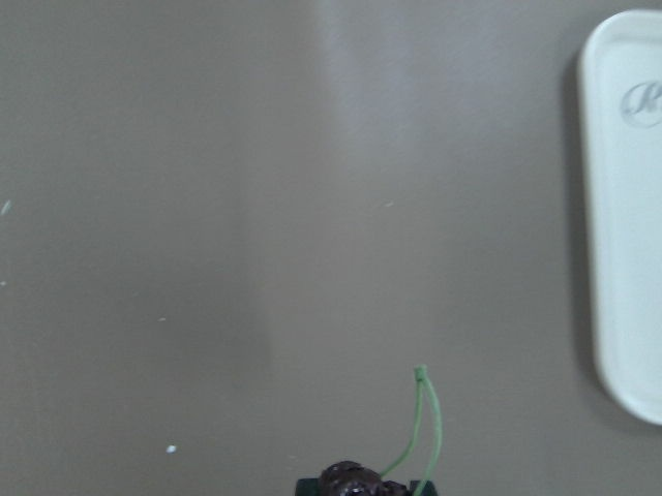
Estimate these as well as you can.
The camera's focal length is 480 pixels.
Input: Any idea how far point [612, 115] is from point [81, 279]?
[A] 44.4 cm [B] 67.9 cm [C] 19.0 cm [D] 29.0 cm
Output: D
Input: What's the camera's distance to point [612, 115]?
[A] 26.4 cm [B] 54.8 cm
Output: A
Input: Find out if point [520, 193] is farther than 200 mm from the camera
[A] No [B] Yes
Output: B
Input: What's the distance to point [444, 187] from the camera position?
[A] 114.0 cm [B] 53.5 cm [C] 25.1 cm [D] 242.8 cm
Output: C
